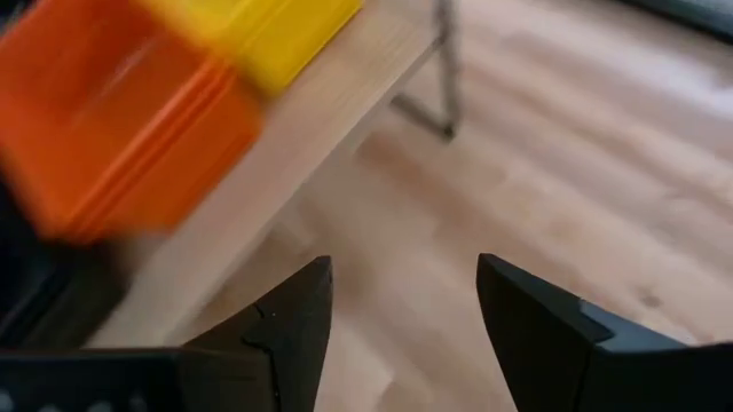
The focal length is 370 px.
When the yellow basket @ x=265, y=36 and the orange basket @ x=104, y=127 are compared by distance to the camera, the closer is the yellow basket.
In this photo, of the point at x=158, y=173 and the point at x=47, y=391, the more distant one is the point at x=158, y=173.
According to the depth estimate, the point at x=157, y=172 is 192mm from the camera.
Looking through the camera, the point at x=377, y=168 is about 387mm away.
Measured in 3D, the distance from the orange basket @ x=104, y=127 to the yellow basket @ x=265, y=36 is 157mm.
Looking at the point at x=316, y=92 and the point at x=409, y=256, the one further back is the point at x=409, y=256.
